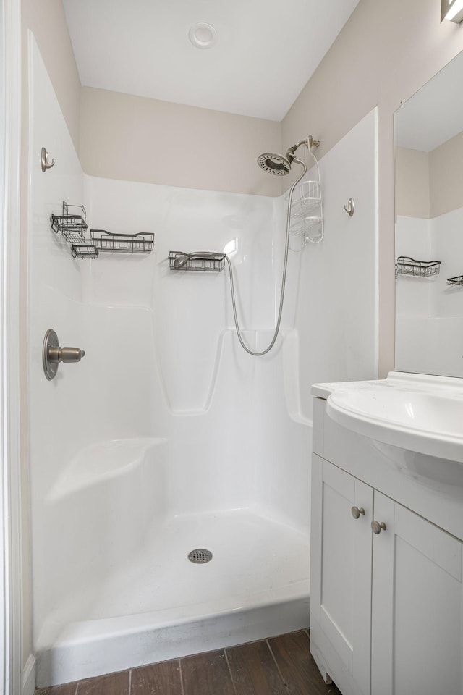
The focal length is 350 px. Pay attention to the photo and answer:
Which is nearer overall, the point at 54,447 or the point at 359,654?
the point at 359,654

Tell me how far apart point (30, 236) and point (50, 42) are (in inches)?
33.7

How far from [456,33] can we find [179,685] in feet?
6.91

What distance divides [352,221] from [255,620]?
5.17ft

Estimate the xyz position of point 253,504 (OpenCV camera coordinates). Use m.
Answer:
(0.13, 0.95, 2.11)

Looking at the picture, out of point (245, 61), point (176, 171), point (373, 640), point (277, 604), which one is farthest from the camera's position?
point (176, 171)

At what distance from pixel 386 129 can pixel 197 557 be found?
1.97 metres

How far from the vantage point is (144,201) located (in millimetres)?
2039

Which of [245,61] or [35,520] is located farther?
[245,61]

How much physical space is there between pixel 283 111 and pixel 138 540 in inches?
101

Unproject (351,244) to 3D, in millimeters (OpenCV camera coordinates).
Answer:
(517, -445, 1511)

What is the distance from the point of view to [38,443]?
1.11 meters

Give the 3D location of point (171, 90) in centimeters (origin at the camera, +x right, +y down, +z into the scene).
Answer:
(-34, -146, 199)

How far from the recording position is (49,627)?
3.63 ft

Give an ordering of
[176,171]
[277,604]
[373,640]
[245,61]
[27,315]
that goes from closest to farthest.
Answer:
[373,640] → [27,315] → [277,604] → [245,61] → [176,171]

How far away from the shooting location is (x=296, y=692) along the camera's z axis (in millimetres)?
1038

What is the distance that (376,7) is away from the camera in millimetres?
1347

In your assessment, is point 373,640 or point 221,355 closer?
point 373,640

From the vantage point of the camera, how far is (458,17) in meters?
1.00

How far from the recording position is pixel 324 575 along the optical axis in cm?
105

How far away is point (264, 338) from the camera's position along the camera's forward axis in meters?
2.19

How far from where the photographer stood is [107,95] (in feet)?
6.52

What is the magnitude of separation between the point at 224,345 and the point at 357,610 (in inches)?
58.5
